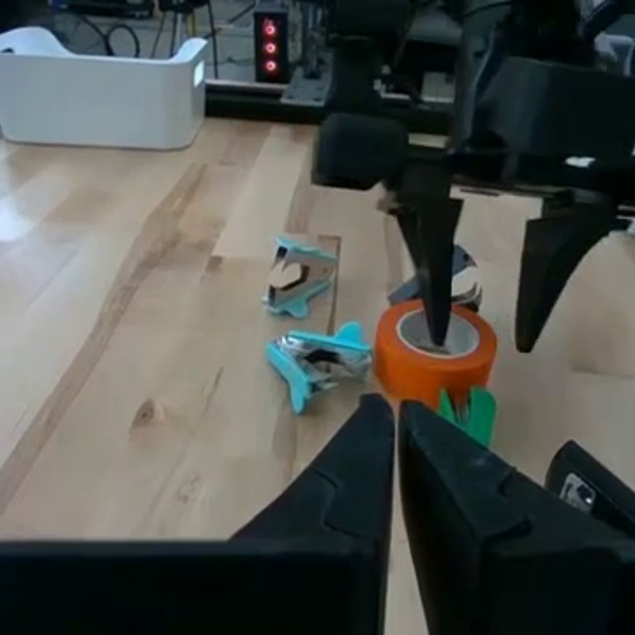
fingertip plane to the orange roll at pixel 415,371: 12.6 centimetres.
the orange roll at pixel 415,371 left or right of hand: Right.
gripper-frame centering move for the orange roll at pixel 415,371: Right 2.0 centimetres / down 4.8 centimetres.
